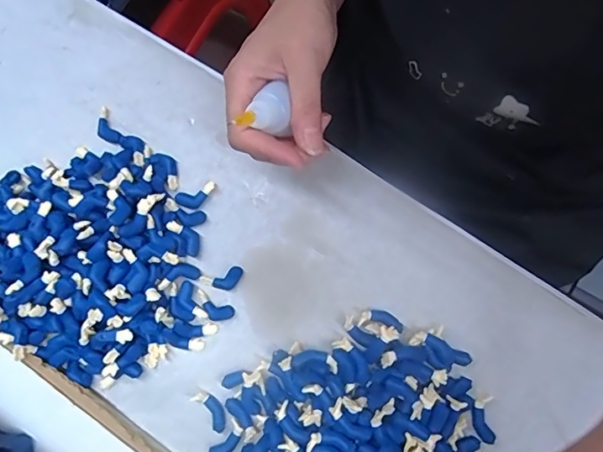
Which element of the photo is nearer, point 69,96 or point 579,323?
point 579,323

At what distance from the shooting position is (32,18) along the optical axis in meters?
0.354

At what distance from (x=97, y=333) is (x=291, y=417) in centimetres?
13.4

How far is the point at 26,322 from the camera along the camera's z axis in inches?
12.21

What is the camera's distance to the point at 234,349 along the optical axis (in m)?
0.318

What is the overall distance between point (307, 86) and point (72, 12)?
208 mm

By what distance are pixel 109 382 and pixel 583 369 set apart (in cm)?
31.2

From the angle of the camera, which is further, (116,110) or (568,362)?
(116,110)

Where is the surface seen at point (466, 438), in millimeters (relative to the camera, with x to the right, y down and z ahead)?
(105, 135, 301)

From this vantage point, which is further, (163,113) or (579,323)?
(163,113)

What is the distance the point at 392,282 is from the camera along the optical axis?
0.319 m

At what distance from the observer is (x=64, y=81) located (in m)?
0.348

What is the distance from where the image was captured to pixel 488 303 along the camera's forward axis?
0.315 meters

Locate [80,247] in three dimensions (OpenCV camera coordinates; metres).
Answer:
(-0.144, 0.014, 0.310)

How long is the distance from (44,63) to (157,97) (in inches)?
3.52

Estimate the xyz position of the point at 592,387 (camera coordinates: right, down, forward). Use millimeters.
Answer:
(188, 104, 306)

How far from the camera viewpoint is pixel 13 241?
1.009 feet

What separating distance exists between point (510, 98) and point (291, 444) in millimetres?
245

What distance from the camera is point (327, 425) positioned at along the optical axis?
0.956ft

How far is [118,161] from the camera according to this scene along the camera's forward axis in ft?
1.074

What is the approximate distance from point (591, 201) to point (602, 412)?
6.70 inches
